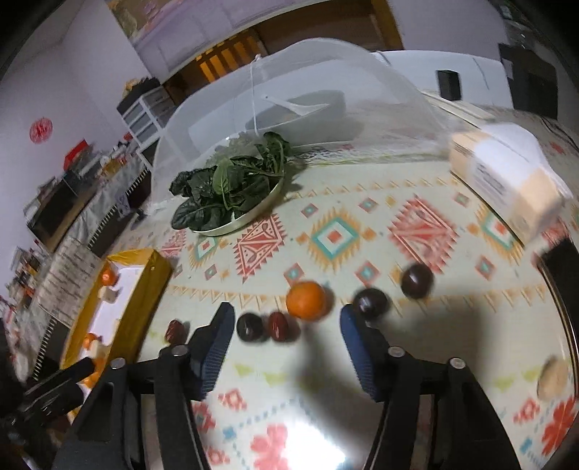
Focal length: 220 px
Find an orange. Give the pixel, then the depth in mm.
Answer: 306,300, 158 mm
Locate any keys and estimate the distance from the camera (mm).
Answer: Not in this picture
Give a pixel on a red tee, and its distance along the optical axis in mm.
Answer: Not in this picture
